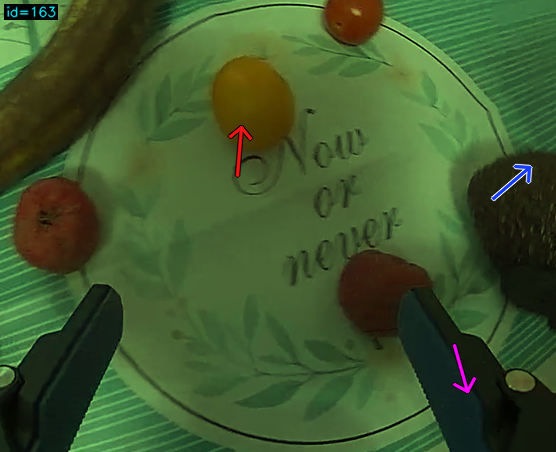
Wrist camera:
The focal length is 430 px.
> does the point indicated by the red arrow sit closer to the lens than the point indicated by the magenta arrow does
no
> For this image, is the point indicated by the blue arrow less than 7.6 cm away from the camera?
no
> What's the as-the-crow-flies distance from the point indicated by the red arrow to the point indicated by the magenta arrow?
11.4 cm
